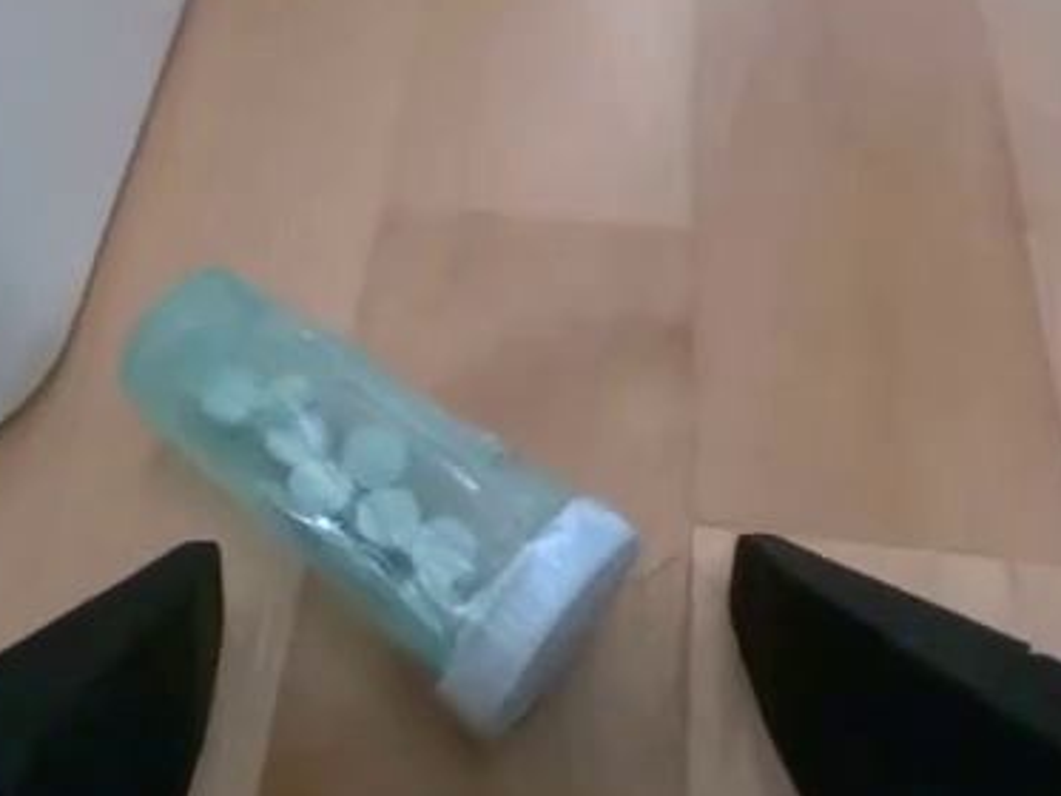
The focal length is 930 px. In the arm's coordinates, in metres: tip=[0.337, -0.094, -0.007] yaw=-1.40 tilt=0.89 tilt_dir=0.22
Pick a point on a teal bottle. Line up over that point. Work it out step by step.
Teal bottle: at (368, 515)
Spot straight below the gripper: (500, 590)
Gap right in the image ≈ -0.014 m
Gap up in the image ≈ 0.006 m
Image right, in the arm's axes = (cos(yaw), sin(yaw)) = (cos(-1.40), sin(-1.40)) = (0.170, -0.985)
Image up, in the arm's axes = (-sin(yaw), cos(yaw)) = (0.985, 0.170)
Move = gap right × image right + gap up × image up = -0.014 × (0.170, -0.985) + 0.006 × (0.985, 0.170) = (0.004, 0.015) m
Target = tip + move = (0.337, -0.094) + (0.004, 0.015) = (0.341, -0.079) m
Distance to move = √(0.004² + 0.015²) = 0.016 m
Lined up before the move (within 0.02 m)? 0.016 < 0.02, so yes
